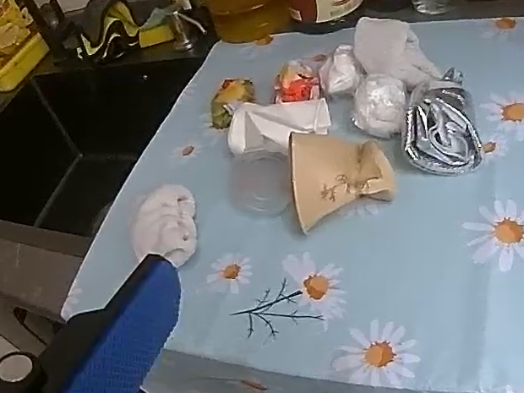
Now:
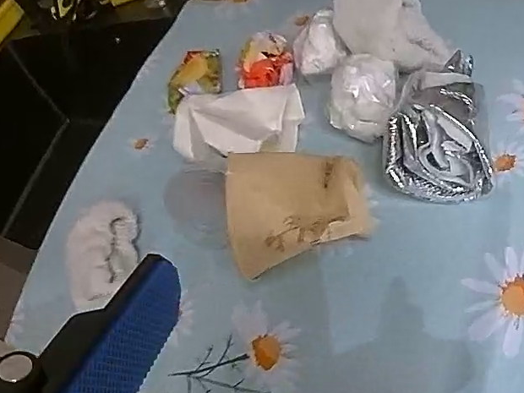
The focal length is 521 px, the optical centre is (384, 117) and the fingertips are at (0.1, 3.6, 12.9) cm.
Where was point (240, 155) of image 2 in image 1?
[299, 134]
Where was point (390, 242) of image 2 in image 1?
[406, 203]
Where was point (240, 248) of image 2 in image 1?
[301, 201]
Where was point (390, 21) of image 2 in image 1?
[398, 51]
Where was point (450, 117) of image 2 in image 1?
[451, 107]
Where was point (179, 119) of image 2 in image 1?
[235, 121]
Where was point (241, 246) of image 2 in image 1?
[301, 199]
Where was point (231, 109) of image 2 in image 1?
[275, 115]
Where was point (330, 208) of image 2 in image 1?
[365, 172]
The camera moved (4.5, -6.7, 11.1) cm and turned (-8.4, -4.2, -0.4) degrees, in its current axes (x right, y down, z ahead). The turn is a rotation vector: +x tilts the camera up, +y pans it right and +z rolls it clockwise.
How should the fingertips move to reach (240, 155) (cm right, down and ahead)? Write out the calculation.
In image 1: (299, 134)
Lens distortion: small
Without the rotation = (299, 134) rotated by (8.4, 4.2, 0.4) degrees = (338, 57)
Parallax in x = 338 - 240 = 98 px
Pixels from centre = 338 - 384 = -46 px
Depth = (focal length * move right - pixels from centre * move ahead) / parallax = (521 * 4.5 - (-46) * 11.1) / 98 = (2344.5 - (-510.6)) / 98 = 2855.1 / 98 = 29.1 cm
Right of the camera ≈ -8.3 cm
Down from the camera ≈ 2.1 cm
From the fingertips = (right, down, depth) - fingertips = (-8.3, 2.1, 29.1) - (0.1, 3.6, 12.9) = (-8.4, -1.5, 16.2) cm
Would closing now pinch that exact spot? no
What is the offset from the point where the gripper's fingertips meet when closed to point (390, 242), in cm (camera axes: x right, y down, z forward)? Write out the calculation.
In image 1: (406, 203)
Lens distortion: small
Without the rotation = (406, 203) rotated by (8.4, 4.2, 0.4) degrees = (444, 126)
Parallax in y = 126 - 242 = -116 px
Pixels from centre = 126 - 117 = 9 px
Depth = (focal length * move down - pixels from centre * move ahead) / parallax = (521 * (-6.7) - 9 * 11.1) / (-116) = (-3490.7 - 99.9) / (-116) = -3590.6 / (-116) = 31.0 cm
Right of the camera = (x - centre x) * depth / focal length = (390 - 384) * 31.0 / 521 = 0.4 cm
Down from the camera = (y - centre y) * depth / focal length = (242 - 117) * 31.0 / 521 = 7.4 cm
From the fingertips = (right, down, depth) - fingertips = (0.4, 7.4, 31.0) - (0.1, 3.6, 12.9) = (0.3, 3.8, 18.1) cm
Would closing now pinch that exact spot? no
